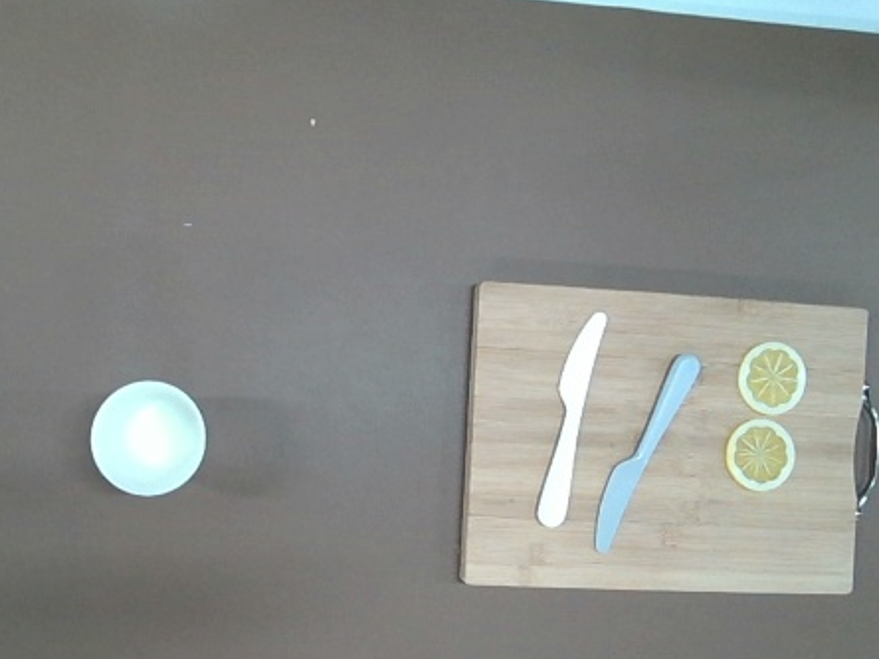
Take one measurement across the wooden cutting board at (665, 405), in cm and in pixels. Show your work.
Actual span: about 23.7 cm
Edges: (655, 589), (671, 296)
Apparent span = sqrt((671 - 655)^2 + (589 - 296)^2) = 293 px
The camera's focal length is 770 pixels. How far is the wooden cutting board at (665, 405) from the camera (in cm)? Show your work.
Depth = focal length * actual span / apparent span = 770 * 23.7 / 293 = 62.3 cm
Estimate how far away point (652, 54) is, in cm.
62.3
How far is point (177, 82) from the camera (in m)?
0.591
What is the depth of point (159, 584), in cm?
59.1
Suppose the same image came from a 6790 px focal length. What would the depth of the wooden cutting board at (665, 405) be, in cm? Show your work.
Depth = focal length * actual span / apparent span = 6790 * 23.7 / 293 = 549.2 cm
